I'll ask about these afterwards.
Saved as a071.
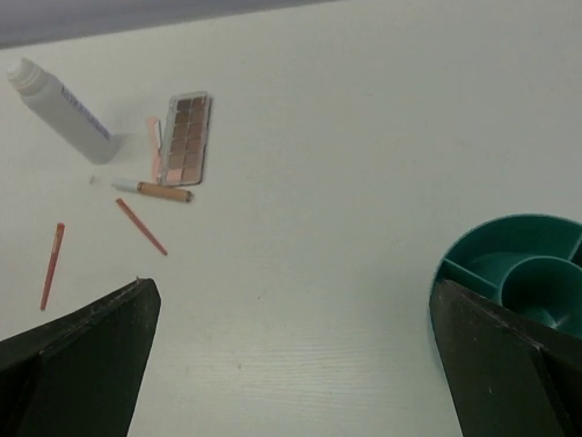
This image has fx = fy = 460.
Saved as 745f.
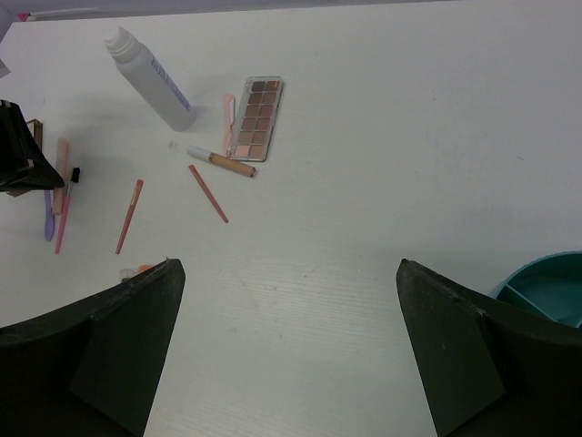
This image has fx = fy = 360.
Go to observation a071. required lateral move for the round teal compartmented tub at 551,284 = Right.
